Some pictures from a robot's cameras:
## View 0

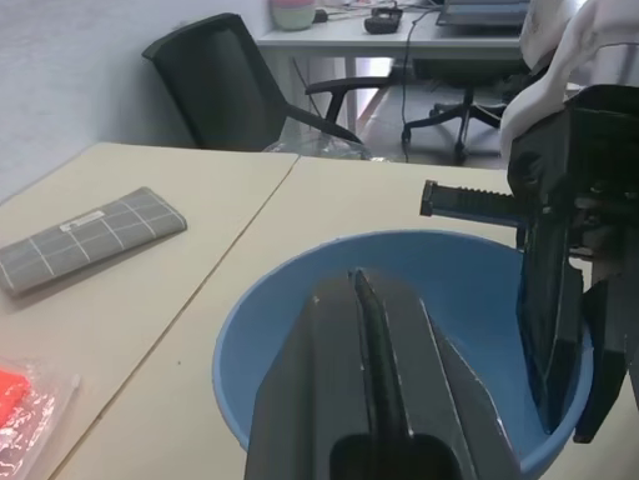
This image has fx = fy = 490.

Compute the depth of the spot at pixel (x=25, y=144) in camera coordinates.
72.0 cm
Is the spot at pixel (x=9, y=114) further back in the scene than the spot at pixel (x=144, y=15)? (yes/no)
no
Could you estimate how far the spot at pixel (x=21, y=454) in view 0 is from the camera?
34.6 cm
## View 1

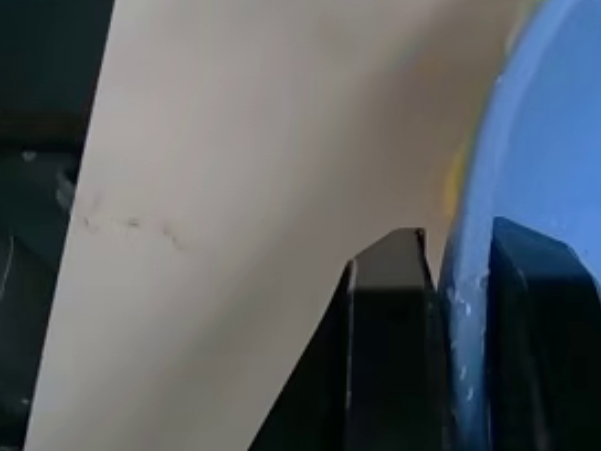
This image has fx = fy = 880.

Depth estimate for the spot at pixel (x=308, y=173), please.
26.9 cm
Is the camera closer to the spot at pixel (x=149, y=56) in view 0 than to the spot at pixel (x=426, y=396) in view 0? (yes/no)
no
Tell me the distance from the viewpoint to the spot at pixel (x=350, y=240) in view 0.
23.8 cm
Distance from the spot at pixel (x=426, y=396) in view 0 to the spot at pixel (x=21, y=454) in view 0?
38.8 cm
